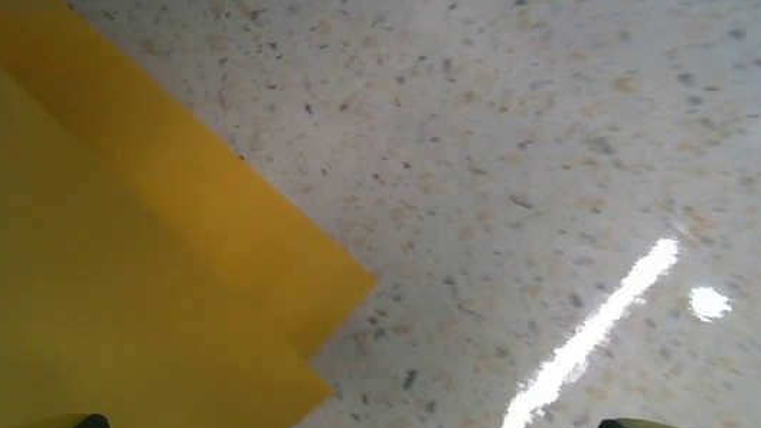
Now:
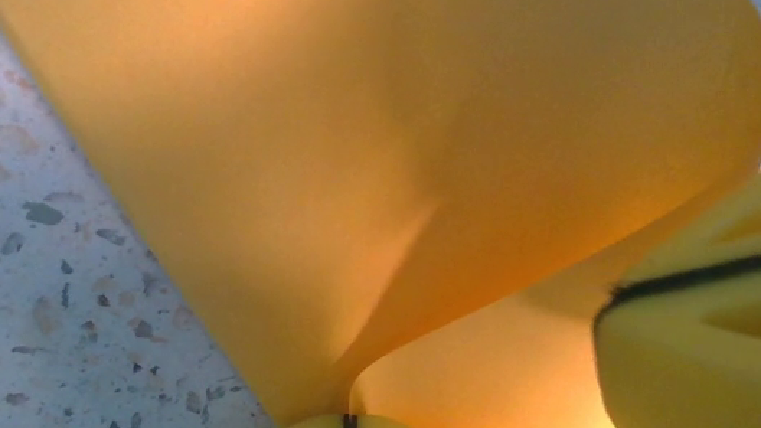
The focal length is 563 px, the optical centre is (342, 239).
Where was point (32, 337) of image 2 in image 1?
out of view
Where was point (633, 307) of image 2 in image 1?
moved
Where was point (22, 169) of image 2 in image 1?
out of view
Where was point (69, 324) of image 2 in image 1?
out of view
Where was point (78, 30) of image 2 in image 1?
out of view
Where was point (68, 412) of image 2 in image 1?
out of view
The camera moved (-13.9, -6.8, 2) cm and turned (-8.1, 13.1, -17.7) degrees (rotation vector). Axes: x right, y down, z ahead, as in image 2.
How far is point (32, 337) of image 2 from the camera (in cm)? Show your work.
Same point in image 1: out of view, so can't triangulate
Estimated depth: about 8.1 cm
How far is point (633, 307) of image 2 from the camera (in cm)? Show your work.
Same point in image 1: it moved, so can't triangulate
Estimated depth: about 5.6 cm
